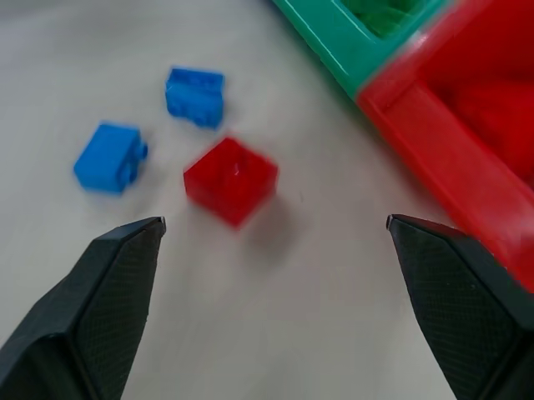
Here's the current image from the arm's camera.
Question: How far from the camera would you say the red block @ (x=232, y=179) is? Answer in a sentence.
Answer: The red block @ (x=232, y=179) has a depth from the camera of 14.4 centimetres.

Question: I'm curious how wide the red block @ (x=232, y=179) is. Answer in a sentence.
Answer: To fit around the red block @ (x=232, y=179), the fingers should spread 3.4 centimetres.

